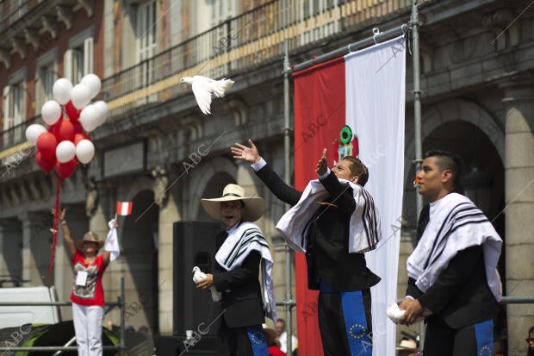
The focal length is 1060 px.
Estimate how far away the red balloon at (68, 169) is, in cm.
1405.5
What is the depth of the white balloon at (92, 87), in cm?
1416.4
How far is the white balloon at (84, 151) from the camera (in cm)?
1388.3
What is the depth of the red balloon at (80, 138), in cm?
1416.0
